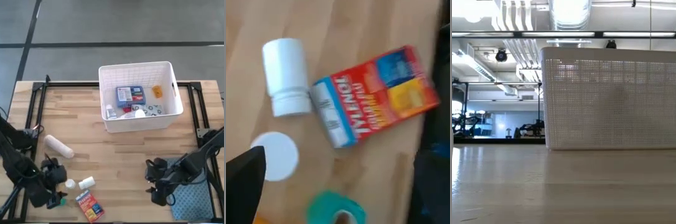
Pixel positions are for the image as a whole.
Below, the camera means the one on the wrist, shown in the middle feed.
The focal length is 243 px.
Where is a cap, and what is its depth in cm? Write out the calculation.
Position in the image: (276, 156)
Edges: (268, 132), (287, 177)
Apparent span = √((287 - 268)² + (177 - 132)²) = 49 px
Real span ≈ 3.5 cm
Depth = focal length · real span / apparent span = 243 · 3.5 / 49 = 17.4 cm
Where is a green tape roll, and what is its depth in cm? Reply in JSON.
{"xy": [336, 219], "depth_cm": 19.4}
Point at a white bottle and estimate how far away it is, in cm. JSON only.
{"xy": [286, 77], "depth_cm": 21.2}
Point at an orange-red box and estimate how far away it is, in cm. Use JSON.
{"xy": [376, 95], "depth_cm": 24.7}
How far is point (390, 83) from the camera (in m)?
0.252
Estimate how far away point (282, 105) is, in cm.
21.4
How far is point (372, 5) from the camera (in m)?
0.278
